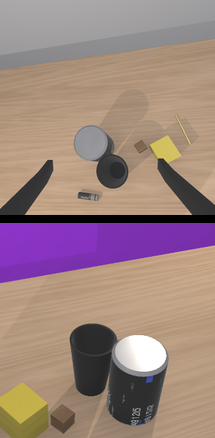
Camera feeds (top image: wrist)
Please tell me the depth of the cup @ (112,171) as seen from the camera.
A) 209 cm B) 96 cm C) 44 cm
C)
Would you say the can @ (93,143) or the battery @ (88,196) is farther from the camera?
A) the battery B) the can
A)
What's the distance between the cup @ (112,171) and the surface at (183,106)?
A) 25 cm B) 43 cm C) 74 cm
A)
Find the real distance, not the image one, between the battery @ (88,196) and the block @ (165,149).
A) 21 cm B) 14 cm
A)
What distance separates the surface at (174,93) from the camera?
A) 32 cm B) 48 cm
B)
